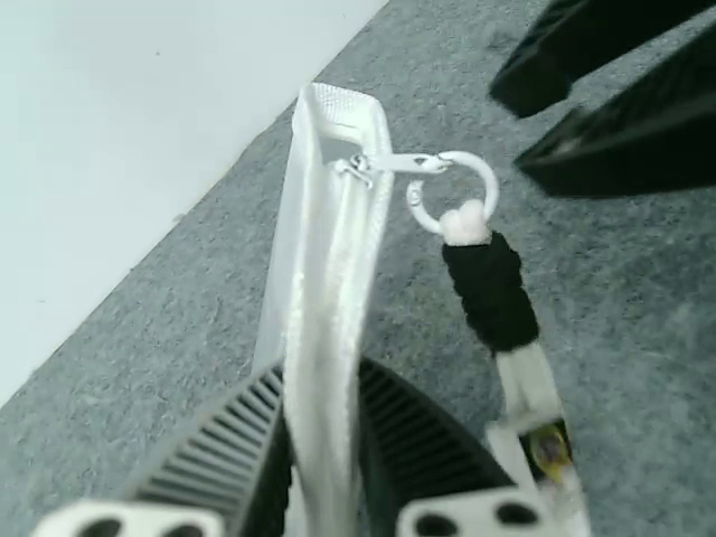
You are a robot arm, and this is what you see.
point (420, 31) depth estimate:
51 cm.
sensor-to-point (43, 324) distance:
47 cm.
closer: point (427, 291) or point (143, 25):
Point (427, 291).
